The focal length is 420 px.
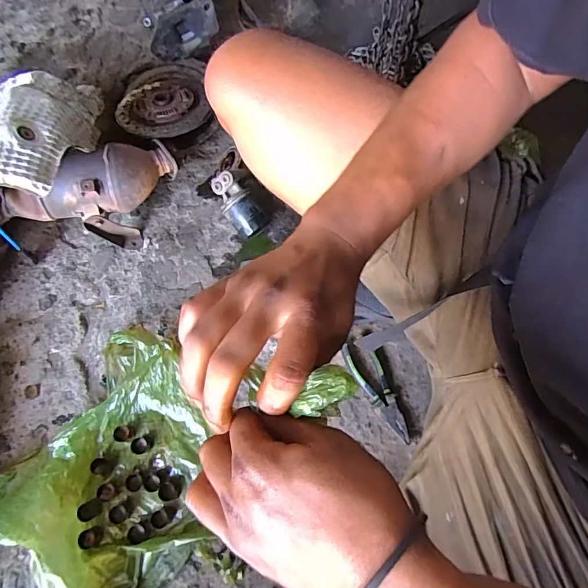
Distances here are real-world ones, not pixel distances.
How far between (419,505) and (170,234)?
64.3 cm

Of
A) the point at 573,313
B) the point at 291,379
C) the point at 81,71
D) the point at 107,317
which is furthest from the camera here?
the point at 81,71

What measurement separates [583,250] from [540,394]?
0.379 ft

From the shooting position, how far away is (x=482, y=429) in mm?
379

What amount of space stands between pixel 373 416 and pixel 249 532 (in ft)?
1.693

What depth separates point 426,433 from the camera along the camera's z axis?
0.446 meters

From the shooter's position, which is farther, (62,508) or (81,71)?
(81,71)

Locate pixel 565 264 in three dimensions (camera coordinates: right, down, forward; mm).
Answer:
(191, -20, 296)

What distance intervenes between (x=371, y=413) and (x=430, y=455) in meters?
0.272

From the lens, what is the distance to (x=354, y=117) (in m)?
0.407

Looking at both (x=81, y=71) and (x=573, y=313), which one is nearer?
(x=573, y=313)

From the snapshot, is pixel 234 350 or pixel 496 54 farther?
pixel 496 54

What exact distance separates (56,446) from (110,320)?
23.0cm

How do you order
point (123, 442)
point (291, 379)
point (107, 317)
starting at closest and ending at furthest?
point (291, 379)
point (123, 442)
point (107, 317)

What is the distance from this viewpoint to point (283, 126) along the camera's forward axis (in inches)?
16.56

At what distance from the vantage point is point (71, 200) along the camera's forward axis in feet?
2.342

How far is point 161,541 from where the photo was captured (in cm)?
62.2

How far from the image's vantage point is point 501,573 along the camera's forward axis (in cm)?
35.1

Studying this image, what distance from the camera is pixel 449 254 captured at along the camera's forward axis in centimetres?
41.8

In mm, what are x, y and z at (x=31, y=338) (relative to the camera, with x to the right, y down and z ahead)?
(-470, 80, 738)

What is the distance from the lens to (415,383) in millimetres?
704

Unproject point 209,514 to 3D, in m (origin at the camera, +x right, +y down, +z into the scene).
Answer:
(-0.047, 0.123, 0.228)

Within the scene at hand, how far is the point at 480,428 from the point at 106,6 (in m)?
1.195
